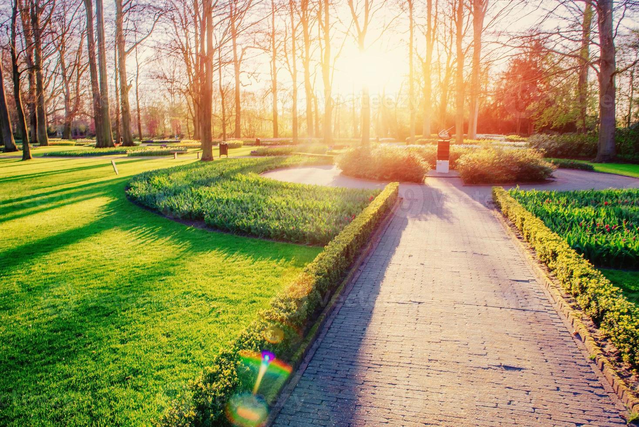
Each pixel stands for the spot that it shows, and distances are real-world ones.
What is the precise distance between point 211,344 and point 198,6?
19.2 metres

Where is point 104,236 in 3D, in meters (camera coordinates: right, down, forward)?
(-4.29, 0.46, 7.76)

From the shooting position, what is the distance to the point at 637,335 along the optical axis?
133 inches

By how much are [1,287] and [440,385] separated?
579cm

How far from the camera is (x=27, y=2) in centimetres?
2423

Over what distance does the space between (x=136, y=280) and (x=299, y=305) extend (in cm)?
274

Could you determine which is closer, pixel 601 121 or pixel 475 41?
pixel 475 41

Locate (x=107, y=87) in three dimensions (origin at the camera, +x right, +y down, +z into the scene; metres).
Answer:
(-15.88, -9.39, 29.14)

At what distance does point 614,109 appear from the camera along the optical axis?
1788 centimetres

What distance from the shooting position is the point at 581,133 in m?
21.4

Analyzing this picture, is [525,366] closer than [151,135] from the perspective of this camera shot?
Yes

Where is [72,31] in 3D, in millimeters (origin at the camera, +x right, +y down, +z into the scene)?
(-18784, -13844, 29672)

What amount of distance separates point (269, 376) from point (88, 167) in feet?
62.6

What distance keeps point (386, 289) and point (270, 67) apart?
35.5 m

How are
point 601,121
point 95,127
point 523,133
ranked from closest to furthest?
point 601,121 < point 95,127 < point 523,133

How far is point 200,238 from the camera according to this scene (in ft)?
25.0

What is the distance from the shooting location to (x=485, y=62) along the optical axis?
518 inches

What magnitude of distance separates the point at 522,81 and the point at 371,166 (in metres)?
6.62

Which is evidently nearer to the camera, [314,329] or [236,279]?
[314,329]

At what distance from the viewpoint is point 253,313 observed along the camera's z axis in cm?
451

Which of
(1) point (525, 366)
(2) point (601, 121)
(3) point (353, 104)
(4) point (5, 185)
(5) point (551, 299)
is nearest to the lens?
(1) point (525, 366)

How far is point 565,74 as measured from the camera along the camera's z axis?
19.4m

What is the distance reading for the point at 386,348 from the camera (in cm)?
392
